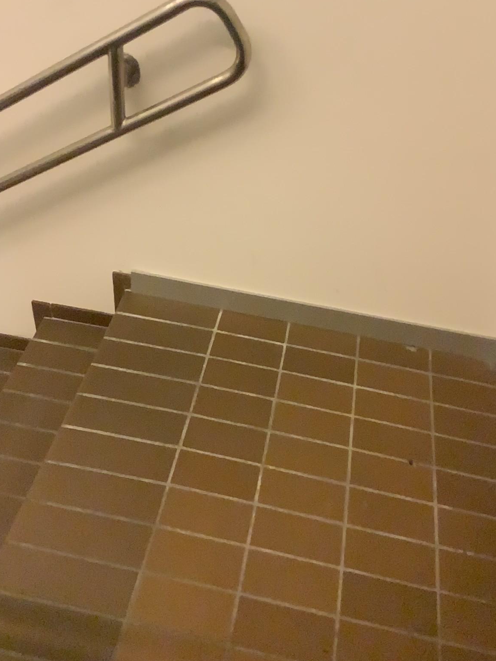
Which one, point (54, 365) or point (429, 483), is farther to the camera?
point (54, 365)

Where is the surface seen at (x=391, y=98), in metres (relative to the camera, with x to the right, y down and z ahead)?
(0.32, -0.52, 1.50)

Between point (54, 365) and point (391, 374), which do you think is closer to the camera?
point (391, 374)

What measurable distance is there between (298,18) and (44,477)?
3.82ft

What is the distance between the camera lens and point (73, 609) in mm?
1357

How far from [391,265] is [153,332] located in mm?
691

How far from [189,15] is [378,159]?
1.79 feet

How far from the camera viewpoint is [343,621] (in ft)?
4.59

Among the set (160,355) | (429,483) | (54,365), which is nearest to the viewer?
(429,483)

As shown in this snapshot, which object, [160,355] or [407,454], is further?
[160,355]

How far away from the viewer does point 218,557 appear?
147cm

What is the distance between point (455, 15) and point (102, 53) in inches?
30.8

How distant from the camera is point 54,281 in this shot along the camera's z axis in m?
2.10

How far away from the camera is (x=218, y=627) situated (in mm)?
1359

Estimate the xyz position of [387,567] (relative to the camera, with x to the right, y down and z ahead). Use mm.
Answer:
(302, 510, 1494)

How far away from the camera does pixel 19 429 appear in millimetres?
1867

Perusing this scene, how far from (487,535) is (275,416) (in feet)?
1.85

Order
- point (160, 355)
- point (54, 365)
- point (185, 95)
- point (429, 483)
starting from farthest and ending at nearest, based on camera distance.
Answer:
point (54, 365) > point (160, 355) > point (429, 483) > point (185, 95)

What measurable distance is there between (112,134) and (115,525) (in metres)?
0.94

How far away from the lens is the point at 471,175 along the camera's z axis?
160 cm

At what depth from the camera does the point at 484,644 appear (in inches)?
55.3

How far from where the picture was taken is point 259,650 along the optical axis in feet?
4.40

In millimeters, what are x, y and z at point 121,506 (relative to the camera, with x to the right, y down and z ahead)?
(-283, 393, 1534)
